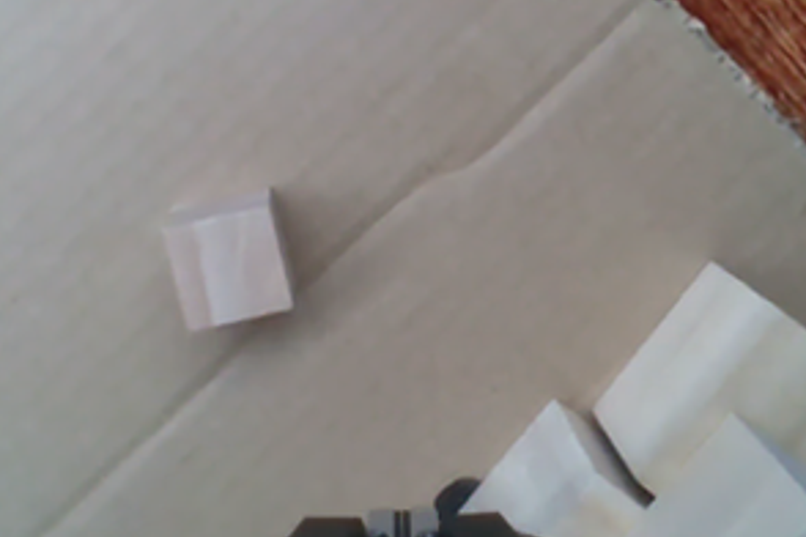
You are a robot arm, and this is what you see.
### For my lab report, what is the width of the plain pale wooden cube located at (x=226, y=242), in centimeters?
3.0 centimeters wide.

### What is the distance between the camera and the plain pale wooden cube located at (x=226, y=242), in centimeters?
Somewhere near 33.9 centimeters.

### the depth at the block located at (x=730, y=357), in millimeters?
337 millimeters.

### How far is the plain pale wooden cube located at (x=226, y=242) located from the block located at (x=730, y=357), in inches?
About 5.6 inches.

